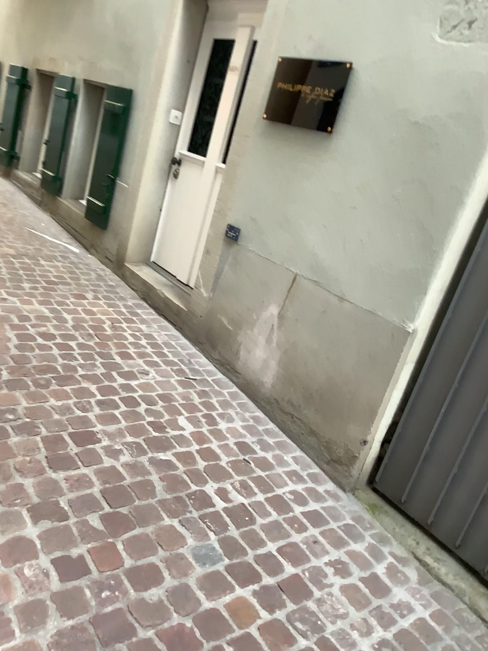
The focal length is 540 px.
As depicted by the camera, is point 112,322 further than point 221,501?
Yes

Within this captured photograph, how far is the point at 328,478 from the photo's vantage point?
7.77 feet

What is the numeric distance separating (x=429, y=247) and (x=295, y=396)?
948mm

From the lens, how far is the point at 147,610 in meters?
1.47

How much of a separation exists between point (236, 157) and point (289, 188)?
43 cm

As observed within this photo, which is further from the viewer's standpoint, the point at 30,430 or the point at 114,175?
the point at 114,175

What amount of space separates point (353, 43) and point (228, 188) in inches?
37.0

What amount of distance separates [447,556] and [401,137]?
1.64m

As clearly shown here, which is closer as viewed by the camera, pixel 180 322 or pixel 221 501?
pixel 221 501

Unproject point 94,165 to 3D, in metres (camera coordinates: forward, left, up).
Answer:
(4.13, 1.14, 1.17)

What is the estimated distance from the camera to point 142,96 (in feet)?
12.6

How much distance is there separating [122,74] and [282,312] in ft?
8.42

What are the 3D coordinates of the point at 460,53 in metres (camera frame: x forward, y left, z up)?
(1.99, -0.80, 0.98)

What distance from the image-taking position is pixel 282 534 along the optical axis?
1938mm

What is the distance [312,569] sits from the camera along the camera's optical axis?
182 centimetres

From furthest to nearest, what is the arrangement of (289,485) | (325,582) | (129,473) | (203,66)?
(203,66) → (289,485) → (129,473) → (325,582)

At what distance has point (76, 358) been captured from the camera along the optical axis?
2.66 meters

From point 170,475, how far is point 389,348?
1000 mm

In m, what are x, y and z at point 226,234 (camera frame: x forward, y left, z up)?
(3.02, 0.10, 0.47)

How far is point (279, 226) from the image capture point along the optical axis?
8.89 ft

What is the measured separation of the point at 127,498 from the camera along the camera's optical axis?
185 cm

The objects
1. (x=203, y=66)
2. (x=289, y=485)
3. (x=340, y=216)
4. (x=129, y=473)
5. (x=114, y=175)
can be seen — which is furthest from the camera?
(x=114, y=175)

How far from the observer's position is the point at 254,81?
288 cm
